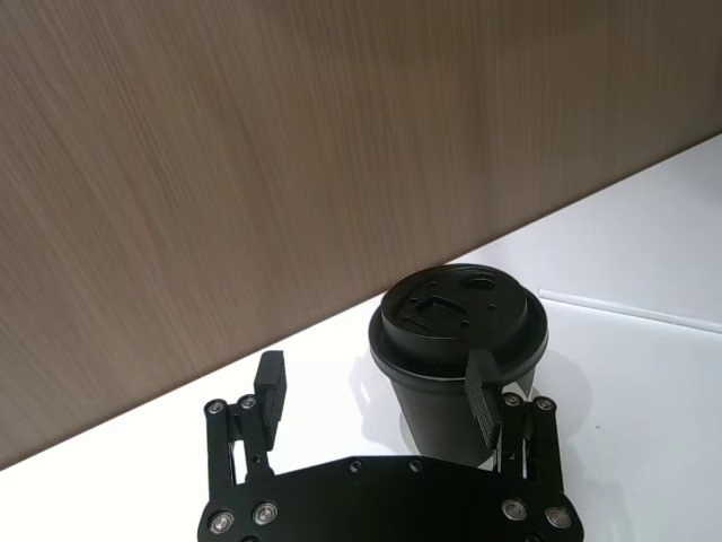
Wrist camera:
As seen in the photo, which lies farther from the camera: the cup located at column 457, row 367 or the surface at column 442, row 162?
surface at column 442, row 162
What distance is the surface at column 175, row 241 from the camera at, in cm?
34.0
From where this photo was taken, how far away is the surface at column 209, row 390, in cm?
37.8
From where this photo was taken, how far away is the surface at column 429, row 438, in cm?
22.7
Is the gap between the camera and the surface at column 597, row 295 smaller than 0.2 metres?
No
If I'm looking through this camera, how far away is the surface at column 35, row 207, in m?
0.291
